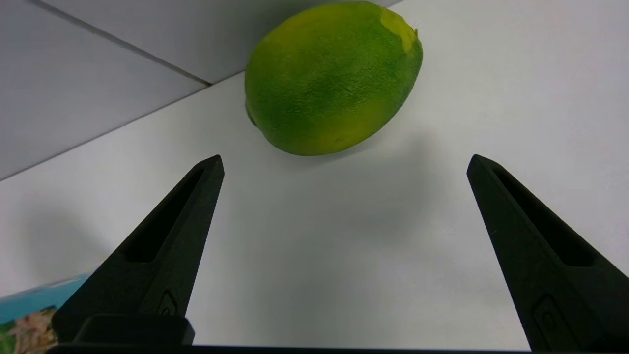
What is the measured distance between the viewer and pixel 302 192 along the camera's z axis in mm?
197

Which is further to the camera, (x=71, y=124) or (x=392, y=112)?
(x=71, y=124)

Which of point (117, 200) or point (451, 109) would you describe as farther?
point (117, 200)

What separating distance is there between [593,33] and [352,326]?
0.661 ft

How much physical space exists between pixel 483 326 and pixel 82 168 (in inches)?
11.48

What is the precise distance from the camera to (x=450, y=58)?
6.93 inches

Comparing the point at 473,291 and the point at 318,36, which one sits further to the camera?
the point at 473,291

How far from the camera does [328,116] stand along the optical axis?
0.440ft

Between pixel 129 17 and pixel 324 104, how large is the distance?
0.286ft

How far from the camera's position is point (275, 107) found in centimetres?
13.8

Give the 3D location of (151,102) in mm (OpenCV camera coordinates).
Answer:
(-109, -51, 209)

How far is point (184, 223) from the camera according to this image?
0.084 metres

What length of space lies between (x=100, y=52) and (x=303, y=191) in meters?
0.124

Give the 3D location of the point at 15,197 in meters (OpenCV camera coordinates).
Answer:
(-0.246, 0.015, 0.258)

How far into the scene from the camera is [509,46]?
16.9cm

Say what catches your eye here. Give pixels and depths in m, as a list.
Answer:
- lime (333,78): 0.129 m

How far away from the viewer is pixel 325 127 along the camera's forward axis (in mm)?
138

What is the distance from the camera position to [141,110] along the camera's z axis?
216 mm
